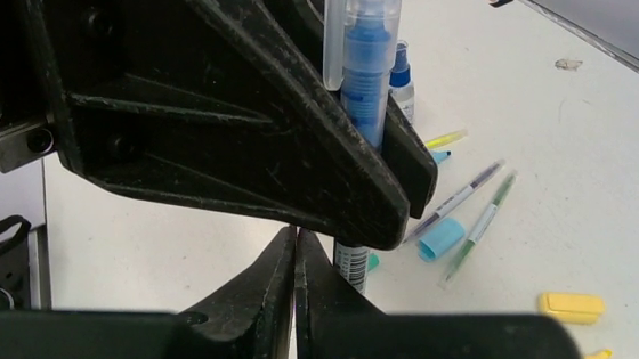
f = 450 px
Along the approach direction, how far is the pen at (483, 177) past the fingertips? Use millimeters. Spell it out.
two hundred twenty millimetres

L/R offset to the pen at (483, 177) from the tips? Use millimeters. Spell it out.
right: one hundred seventy-eight millimetres

